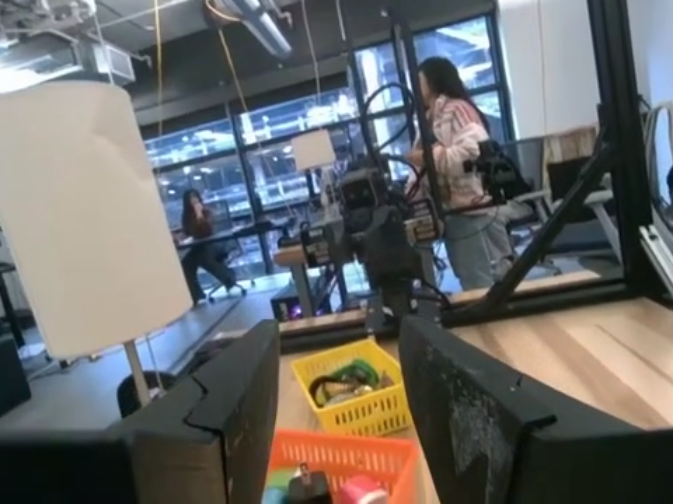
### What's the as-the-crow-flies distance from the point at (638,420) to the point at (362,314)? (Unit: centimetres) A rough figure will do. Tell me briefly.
Straight-line distance, the point at (638,420) to the point at (362,314): 53 centimetres.

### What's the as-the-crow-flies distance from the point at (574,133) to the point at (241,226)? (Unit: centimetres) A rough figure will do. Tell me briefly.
Straight-line distance, the point at (574,133) to the point at (241,226): 309 centimetres.

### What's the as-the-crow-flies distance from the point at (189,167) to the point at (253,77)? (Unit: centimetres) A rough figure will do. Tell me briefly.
Straight-line distance, the point at (189,167) to the point at (253,77): 111 centimetres.

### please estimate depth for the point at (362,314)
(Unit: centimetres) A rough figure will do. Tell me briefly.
In this image, the depth of the point at (362,314) is roughly 92 centimetres.

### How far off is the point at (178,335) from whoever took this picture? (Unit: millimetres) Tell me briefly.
Seen from the camera, the point at (178,335) lies at a depth of 3927 millimetres.

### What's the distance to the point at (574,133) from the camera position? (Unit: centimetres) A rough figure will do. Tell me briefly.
In camera coordinates, the point at (574,133) has a depth of 377 centimetres.

